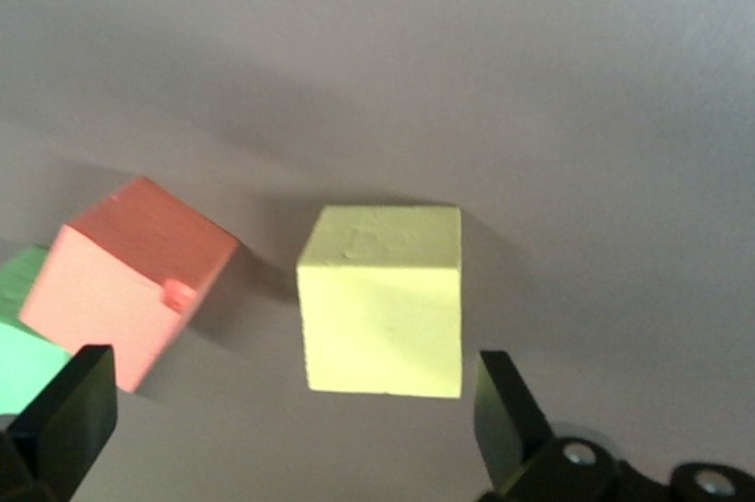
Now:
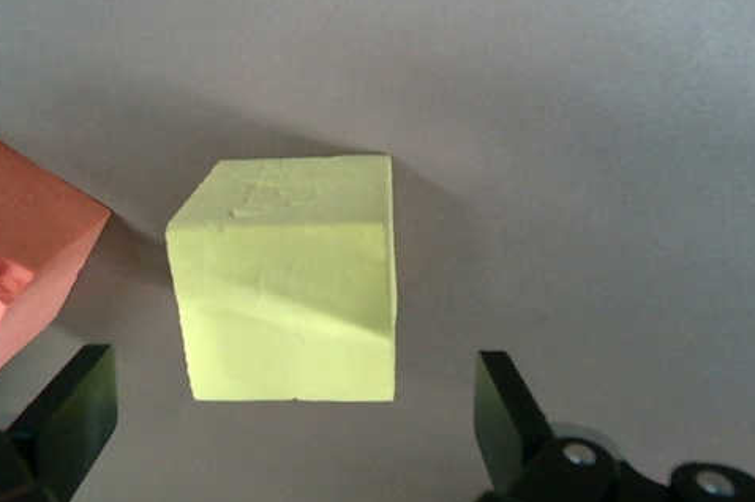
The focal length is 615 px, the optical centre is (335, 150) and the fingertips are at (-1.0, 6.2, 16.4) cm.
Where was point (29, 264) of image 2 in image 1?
[190, 283]
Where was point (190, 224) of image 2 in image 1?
[315, 262]
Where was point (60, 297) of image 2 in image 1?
[196, 305]
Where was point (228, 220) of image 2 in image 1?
[342, 260]
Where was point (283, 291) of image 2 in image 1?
[381, 314]
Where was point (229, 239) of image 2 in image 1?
[344, 274]
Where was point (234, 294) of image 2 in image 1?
[346, 314]
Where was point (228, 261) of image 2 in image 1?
[342, 290]
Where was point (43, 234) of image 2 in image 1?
[195, 260]
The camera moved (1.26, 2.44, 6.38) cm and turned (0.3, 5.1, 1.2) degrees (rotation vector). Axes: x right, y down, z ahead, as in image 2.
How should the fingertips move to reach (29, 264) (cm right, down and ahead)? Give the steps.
Same point in image 1: (190, 283)
Lens distortion: small
With the camera's turn undone = (190, 283) rotated by (-0.3, -5.1, -1.2) degrees = (134, 293)
Parallax in x = 134 - 29 = 105 px
Pixels from centre = 134 - 335 = -201 px
Depth = (focal length × move right - pixels from centre × move ahead) / parallax = (615 × 1.26 - (-201) × 6.38) / 105 = (774.9 - (-1282.38)) / 105 = 2057.28 / 105 = 19.6 cm
Right of the camera = (x - centre x) × depth / focal length = (29 - 335) × 19.6 / 615 = -9.8 cm
Down from the camera = (y - centre y) × depth / focal length = (264 - 150) × 19.6 / 615 = 3.6 cm
From the fingertips = (right, down, depth) - fingertips = (-9.8, 3.6, 19.6) - (-1.0, 6.2, 16.4) = (-8.8, -2.6, 3.2) cm
Would closing now pinch that exact spot? no
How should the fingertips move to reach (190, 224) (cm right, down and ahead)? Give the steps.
Same point in image 1: (315, 262)
Lens distortion: small
With the camera's turn undone = (315, 262) rotated by (-0.3, -5.1, -1.2) degrees = (262, 267)
Parallax in x = 262 - 190 = 72 px
Pixels from centre = 262 - 335 = -73 px
Depth = (focal length × move right - pixels from centre × move ahead) / parallax = (615 × 1.26 - (-73) × 6.38) / 72 = (774.9 - (-465.74)) / 72 = 1240.64 / 72 = 17.2 cm
Right of the camera = (x - centre x) × depth / focal length = (190 - 335) × 17.2 / 615 = -4.1 cm
Down from the camera = (y - centre y) × depth / focal length = (224 - 150) × 17.2 / 615 = 2.1 cm
From the fingertips = (right, down, depth) - fingertips = (-4.1, 2.1, 17.2) - (-1.0, 6.2, 16.4) = (-3.1, -4.1, 0.8) cm
Would closing now pinch that exact spot? no
